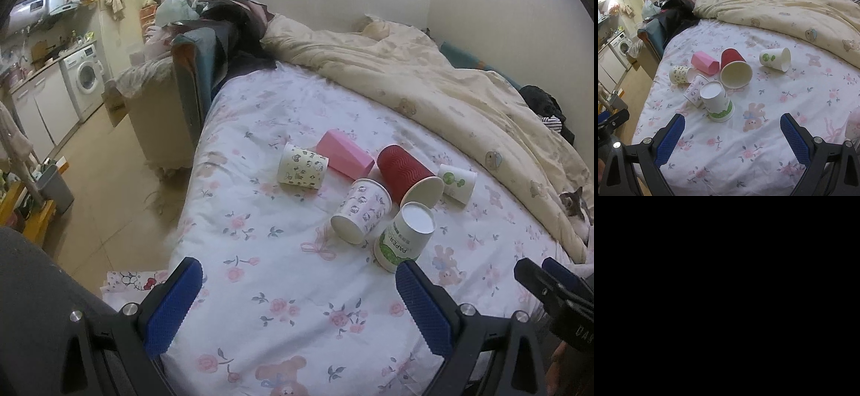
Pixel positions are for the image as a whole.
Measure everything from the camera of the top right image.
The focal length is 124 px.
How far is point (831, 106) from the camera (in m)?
0.214
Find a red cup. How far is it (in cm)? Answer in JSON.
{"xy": [734, 69], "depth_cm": 31.4}
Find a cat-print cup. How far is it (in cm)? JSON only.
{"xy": [695, 89], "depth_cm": 30.6}
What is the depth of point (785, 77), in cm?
32.9
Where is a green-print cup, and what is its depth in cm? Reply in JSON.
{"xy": [717, 101], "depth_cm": 25.2}
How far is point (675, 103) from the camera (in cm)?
35.7
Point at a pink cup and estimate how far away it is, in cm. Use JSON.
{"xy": [705, 63], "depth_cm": 39.4}
